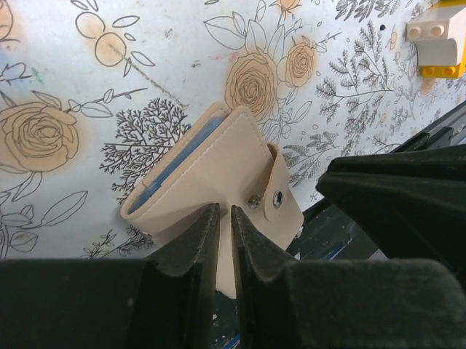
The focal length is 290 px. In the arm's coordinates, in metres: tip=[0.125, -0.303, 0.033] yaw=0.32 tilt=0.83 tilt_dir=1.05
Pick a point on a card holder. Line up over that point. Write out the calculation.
Card holder: pixel (222, 163)
Where the gripper would land: (221, 210)
Gap right in the picture ≈ 0.000 m
Gap up in the picture ≈ 0.025 m
Picture right, in the arm's axes = (cos(yaw), sin(yaw)) = (cos(0.32), sin(0.32)) = (0.949, 0.315)
Picture up, in the arm's axes = (-sin(yaw), cos(yaw)) = (-0.315, 0.949)
Move = gap right · picture right + gap up · picture up = 0.000 · (0.949, 0.315) + 0.025 · (-0.315, 0.949) = (-0.008, 0.024) m
New position = tip + move = (0.125, -0.303) + (-0.008, 0.024) = (0.117, -0.279) m
Distance to move = √((-0.008)² + 0.024²) = 0.025 m
Lined up before moving (within 0.02 m)? 0.025 ≥ 0.02, so no
